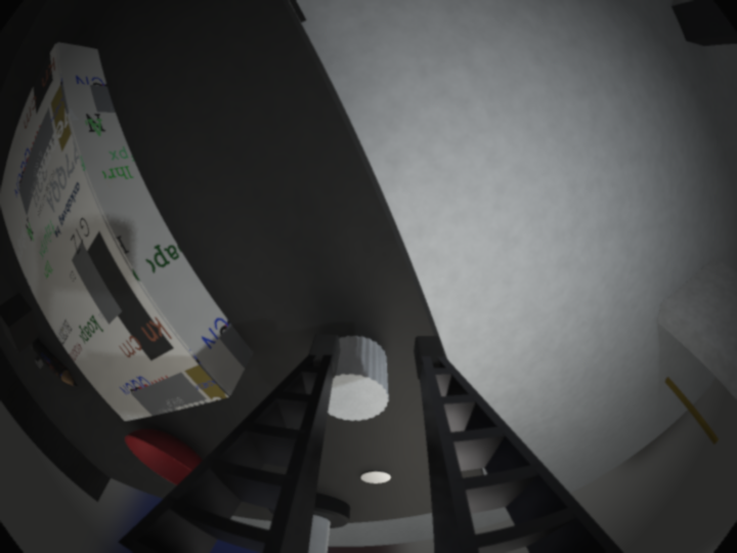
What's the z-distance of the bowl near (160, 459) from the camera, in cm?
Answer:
19.2
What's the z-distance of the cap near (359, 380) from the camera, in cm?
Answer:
10.5
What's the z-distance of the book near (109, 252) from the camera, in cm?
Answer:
7.7
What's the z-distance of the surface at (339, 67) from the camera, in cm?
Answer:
66.7
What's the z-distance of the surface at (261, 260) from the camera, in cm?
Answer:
11.3
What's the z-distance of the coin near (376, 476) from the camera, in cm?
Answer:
18.5
